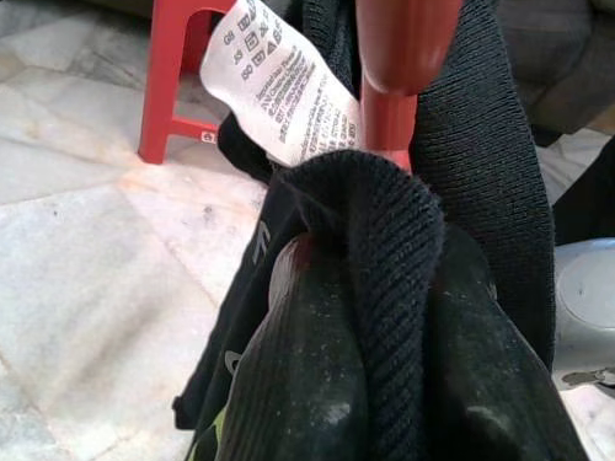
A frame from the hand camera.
- the white care label at (287,80)/the surface at (65,283) farther from lens: surface at (65,283)
- distance from camera to the surface at (432,127) (millimetres): 99
- farther object (the surface at (351,294) | the surface at (509,138)): surface at (509,138)
- the surface at (19,149)/the surface at (256,87) farther from lens: surface at (19,149)
- the surface at (75,454) camera depth (millimetres): 729
- 3D dist the surface at (75,454) to the white care label at (287,80) (millimetres): 791
